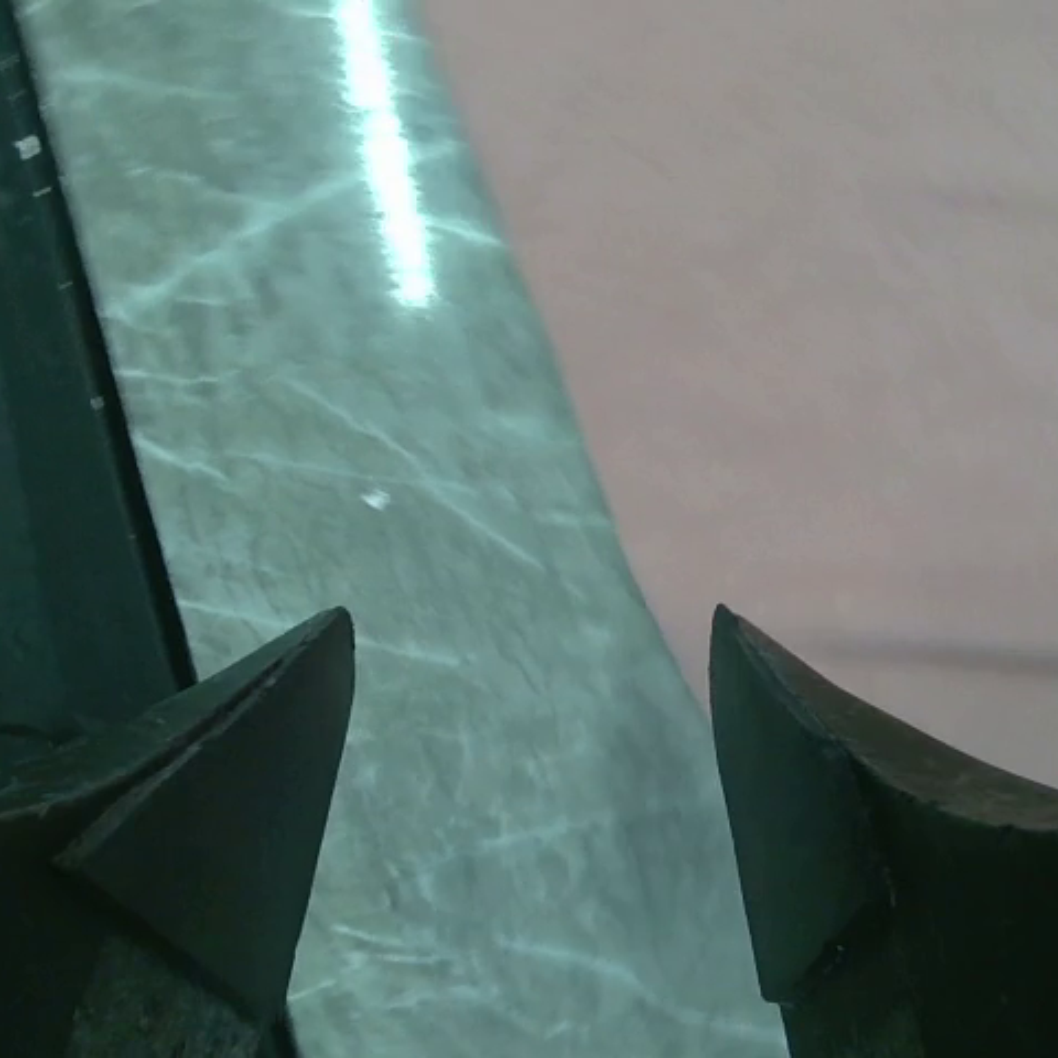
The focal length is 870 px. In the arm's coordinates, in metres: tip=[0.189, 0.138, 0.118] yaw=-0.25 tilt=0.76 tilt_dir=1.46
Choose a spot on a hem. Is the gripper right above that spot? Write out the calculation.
Hem: pixel (589, 419)
Where the gripper would land: (590, 541)
Gap right in the picture ≈ -0.001 m
Gap up in the picture ≈ 0.035 m
Picture right, in the arm's axes = (cos(yaw), sin(yaw)) = (cos(-0.25), sin(-0.25)) = (0.969, -0.247)
Picture up, in the arm's axes = (-sin(yaw), cos(yaw)) = (0.247, 0.969)
Move = gap right × picture right + gap up × picture up = -0.001 × (0.969, -0.247) + 0.035 × (0.247, 0.969) = (0.008, 0.034) m
Goal = tip + move = (0.189, 0.138) + (0.008, 0.034) = (0.197, 0.172) m
Distance to move = √(0.008² + 0.034²) = 0.035 m
Lined up (within 0.02 m)? 0.035 ≥ 0.02, so no
